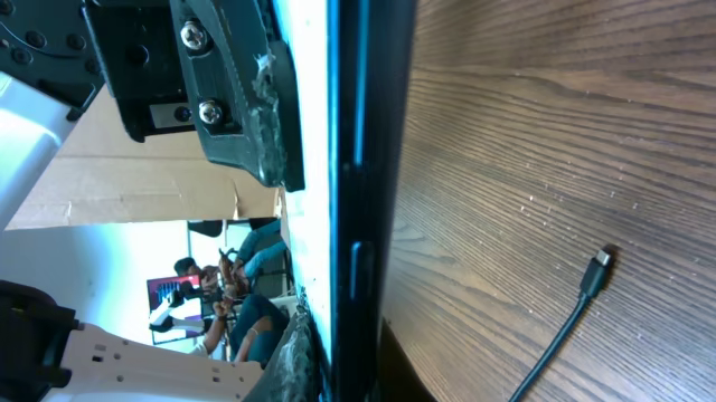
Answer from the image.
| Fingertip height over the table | 179 mm |
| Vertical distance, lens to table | 218 mm |
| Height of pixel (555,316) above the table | 0 mm |
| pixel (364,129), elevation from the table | 195 mm |
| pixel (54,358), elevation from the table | 311 mm |
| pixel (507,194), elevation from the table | 0 mm |
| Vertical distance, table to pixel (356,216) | 194 mm |
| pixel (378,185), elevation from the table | 192 mm |
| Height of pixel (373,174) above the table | 193 mm |
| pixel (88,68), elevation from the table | 255 mm |
